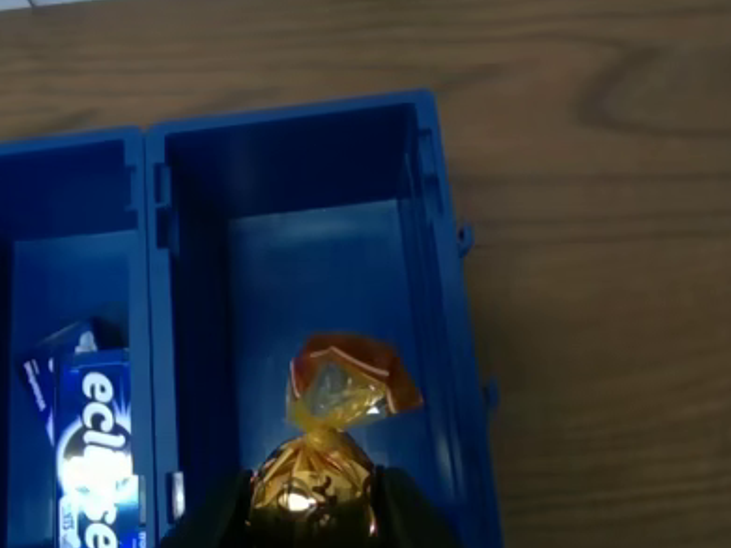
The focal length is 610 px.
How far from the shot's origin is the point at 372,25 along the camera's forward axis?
315 mm

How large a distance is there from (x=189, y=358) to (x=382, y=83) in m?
0.174

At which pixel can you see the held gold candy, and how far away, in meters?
(311, 498), 0.081 meters

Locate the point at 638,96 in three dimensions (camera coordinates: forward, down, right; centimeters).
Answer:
(30.4, -8.5, 13.1)

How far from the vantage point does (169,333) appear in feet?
0.620

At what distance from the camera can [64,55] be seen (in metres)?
0.311

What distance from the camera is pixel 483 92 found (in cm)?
30.4

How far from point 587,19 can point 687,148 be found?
81 millimetres

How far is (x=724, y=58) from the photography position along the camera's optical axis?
31.0 centimetres

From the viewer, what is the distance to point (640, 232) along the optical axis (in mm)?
286

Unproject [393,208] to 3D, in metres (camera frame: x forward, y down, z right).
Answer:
(0.285, -0.030, 0.012)

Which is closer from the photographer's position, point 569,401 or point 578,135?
point 569,401

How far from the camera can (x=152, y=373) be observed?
187 mm

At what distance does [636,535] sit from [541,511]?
0.038m

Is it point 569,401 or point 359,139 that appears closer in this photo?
point 359,139

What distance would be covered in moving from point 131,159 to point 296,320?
0.101 meters

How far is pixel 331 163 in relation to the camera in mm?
245
